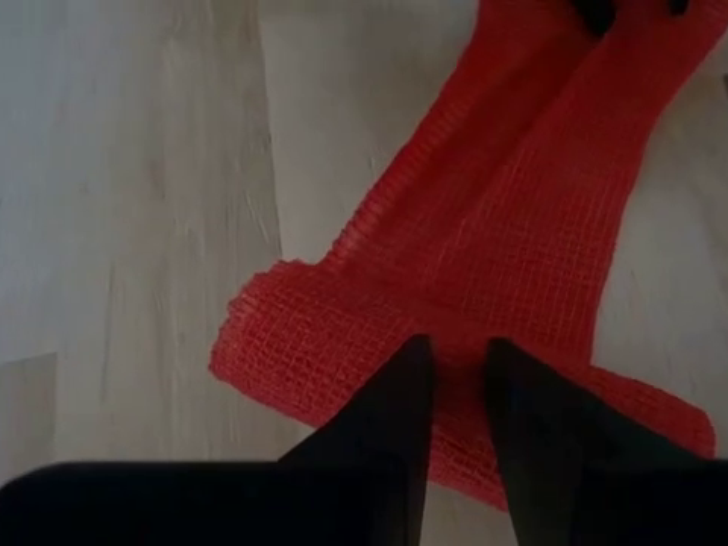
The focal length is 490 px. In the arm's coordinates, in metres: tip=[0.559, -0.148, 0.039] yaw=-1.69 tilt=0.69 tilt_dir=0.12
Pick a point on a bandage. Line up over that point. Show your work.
Bandage: pixel (533, 228)
Going straight down, the gripper lands at: (460, 363)
Gap right in the picture ≈ 0.019 m
Gap up in the picture ≈ 0.037 m
Picture right, in the arm's axes = (cos(yaw), sin(yaw)) = (cos(-1.69), sin(-1.69)) = (-0.119, -0.993)
Picture up, in the arm's axes = (-sin(yaw), cos(yaw)) = (0.993, -0.119)
Move = gap right × picture right + gap up × picture up = 0.019 × (-0.119, -0.993) + 0.037 × (0.993, -0.119) = (0.034, -0.023) m
Target = tip + move = (0.559, -0.148) + (0.034, -0.023) = (0.593, -0.171) m
Length of the move = √(0.034² + (-0.023)²) = 0.041 m
Lined up already (within 0.02 m)? 0.041 ≥ 0.02, so no
